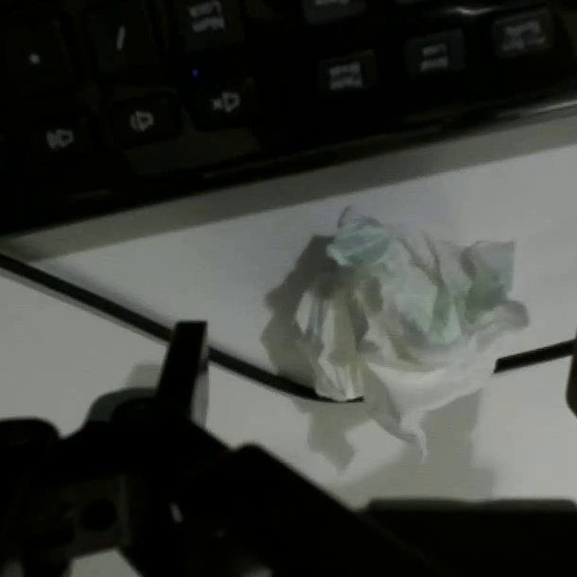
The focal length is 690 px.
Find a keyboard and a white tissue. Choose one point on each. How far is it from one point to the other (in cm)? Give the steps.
Keyboard: at (117, 71), depth ≈ 15.1 cm
White tissue: at (403, 319), depth ≈ 16.0 cm
Offset in the image plane ≈ 8.4 cm
Depth offset = 16.0 − 15.1 = 0.9 cm
Straight-line distance = √(offset in the image plane² + depth offset²) = √(8.4² + 0.9²) = 8.4 cm
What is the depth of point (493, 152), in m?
0.18
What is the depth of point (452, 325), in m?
0.16
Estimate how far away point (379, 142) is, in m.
0.15
